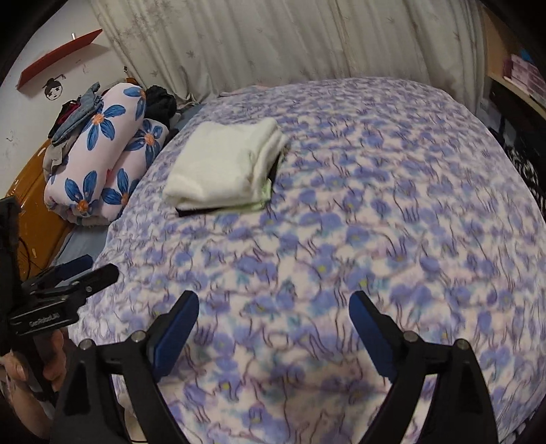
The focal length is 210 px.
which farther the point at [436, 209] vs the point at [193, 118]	the point at [193, 118]
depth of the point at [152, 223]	55cm
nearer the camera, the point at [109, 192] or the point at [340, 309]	the point at [340, 309]
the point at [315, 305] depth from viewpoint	31cm
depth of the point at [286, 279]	35cm
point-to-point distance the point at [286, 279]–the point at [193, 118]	108cm
